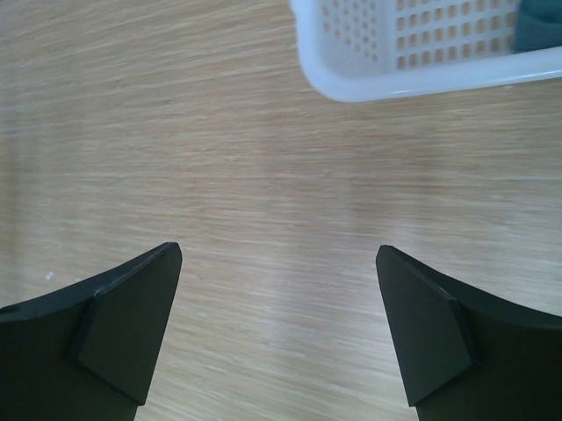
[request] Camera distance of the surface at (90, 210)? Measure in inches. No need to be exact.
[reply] 19 inches
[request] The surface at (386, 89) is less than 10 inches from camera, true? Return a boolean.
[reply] True
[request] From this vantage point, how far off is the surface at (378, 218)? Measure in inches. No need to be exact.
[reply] 12 inches
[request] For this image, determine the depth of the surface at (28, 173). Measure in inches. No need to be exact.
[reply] 21 inches
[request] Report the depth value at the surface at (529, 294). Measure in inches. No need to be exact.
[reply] 10 inches
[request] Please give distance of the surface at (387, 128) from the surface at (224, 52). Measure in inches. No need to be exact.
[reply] 8 inches
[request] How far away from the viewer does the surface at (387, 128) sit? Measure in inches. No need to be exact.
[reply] 12 inches
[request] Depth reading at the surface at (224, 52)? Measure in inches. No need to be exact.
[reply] 14 inches
